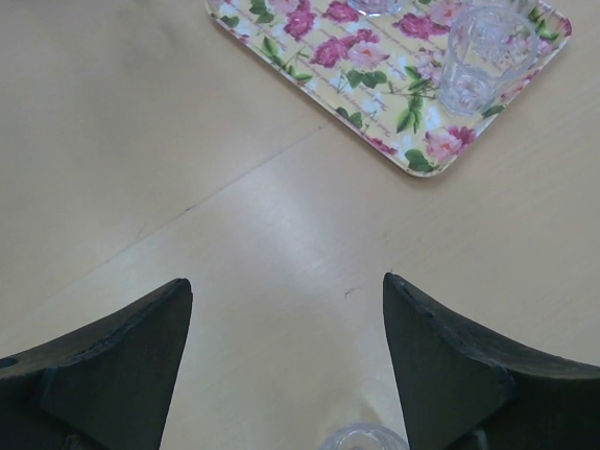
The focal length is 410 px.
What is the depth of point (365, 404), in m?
0.308
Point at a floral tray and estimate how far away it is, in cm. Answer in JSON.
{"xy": [372, 70], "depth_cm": 38.4}
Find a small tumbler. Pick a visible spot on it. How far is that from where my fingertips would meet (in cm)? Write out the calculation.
Where the fingertips would meet: pixel (286, 286), depth ≈ 14.9 cm
Small tumbler: pixel (494, 41), depth ≈ 37.5 cm
Forward = object depth − fingertip depth = 37.5 − 14.9 = 22.6 cm
Right of the fingertips ≈ 18.3 cm
Down from the fingertips ≈ -19.5 cm
Distance = √(forward² + right² + down²) = √(22.6² + 18.3² + (-19.5)²) = 35.0 cm
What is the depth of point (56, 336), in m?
0.344
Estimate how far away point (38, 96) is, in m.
0.416
